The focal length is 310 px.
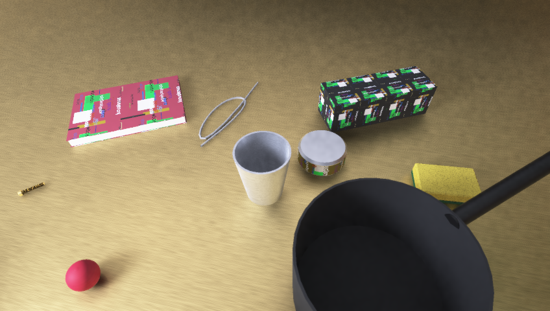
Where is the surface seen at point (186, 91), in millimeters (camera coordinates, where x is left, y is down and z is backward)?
(200, -144, -708)

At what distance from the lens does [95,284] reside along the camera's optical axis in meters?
0.413

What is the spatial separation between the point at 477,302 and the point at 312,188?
26.8cm

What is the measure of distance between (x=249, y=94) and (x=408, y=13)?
60.5cm

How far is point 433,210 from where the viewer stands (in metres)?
0.381

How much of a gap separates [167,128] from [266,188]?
0.930 feet

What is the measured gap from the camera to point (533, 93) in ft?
2.241

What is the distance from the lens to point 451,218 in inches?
14.16

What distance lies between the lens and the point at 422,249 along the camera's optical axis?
42.8 cm

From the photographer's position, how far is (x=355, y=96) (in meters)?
0.577

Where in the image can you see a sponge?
(446, 182)

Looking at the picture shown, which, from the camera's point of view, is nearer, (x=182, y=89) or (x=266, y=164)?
(x=266, y=164)

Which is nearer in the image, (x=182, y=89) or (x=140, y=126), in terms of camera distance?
(x=140, y=126)

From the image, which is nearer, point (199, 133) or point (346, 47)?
point (199, 133)

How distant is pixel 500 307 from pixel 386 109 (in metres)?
0.356

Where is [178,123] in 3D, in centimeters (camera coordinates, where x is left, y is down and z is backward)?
(19.6, -6.5, -63.5)

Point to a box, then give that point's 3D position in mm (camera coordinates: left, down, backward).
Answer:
(375,98), at (-183, -105, -573)

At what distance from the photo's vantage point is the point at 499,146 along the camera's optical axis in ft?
1.910

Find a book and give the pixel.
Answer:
(126, 110)

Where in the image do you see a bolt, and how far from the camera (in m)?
(30, 189), 0.526 m

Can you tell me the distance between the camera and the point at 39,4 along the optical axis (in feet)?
3.389
